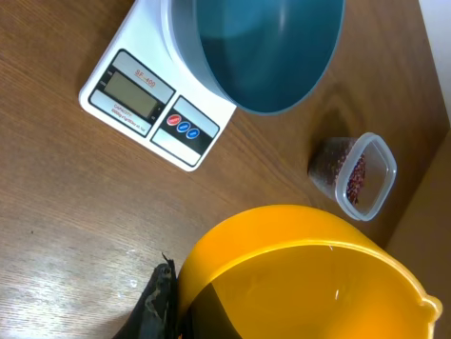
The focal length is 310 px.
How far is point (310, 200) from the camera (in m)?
0.543
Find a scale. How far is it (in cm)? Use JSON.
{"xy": [143, 94], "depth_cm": 29.1}
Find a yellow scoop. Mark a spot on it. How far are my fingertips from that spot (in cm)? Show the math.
Where the fingertips would meet: at (184, 281), depth ≈ 9.5 cm
Yellow scoop: at (310, 285), depth ≈ 11.1 cm
Forward = object depth - fingertip depth = 11.1 - 9.5 = 1.6 cm
Right of the fingertips ≈ 4.5 cm
Down from the fingertips ≈ 0.7 cm
Straight-line distance = √(forward² + right² + down²) = √(1.6² + 4.5² + 0.7²) = 4.8 cm
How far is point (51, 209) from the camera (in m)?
0.293
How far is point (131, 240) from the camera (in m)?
0.354
